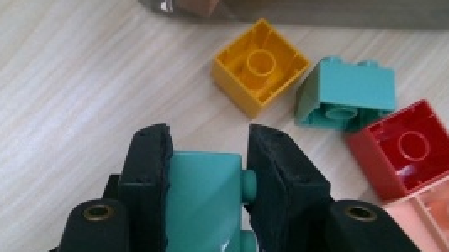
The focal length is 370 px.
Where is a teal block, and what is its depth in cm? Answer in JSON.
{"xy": [347, 91], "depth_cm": 15.0}
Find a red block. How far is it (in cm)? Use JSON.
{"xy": [407, 152], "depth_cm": 15.9}
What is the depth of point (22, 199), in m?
0.17
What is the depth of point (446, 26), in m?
0.18
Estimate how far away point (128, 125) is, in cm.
17.9
